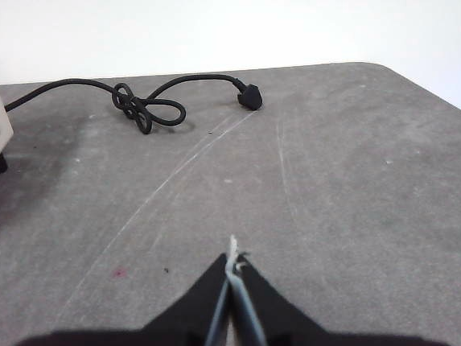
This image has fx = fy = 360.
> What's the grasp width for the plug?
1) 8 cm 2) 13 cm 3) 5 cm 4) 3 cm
4) 3 cm
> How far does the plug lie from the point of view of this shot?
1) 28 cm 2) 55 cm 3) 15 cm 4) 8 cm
2) 55 cm
